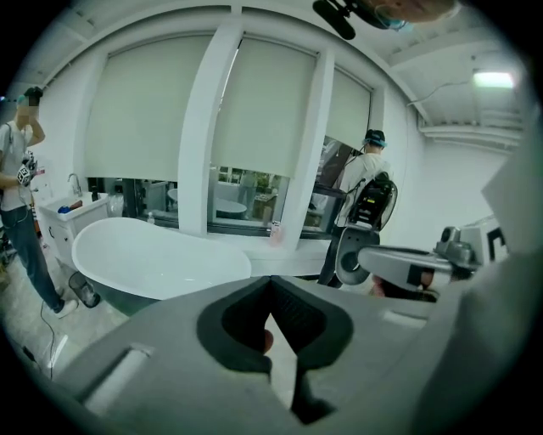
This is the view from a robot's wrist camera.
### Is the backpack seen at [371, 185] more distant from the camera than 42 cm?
Yes.

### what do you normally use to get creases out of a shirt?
An iron

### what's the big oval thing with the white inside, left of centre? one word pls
Bathtub

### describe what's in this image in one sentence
A fisheye view past a gripper's jaws shows a white room with a freestanding tub, large windows with blinds partly down, and people wearing gear on their heads and backs.

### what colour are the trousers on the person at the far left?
Dark blue

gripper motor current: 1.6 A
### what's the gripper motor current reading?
The gripper motor current is 1.6 A.

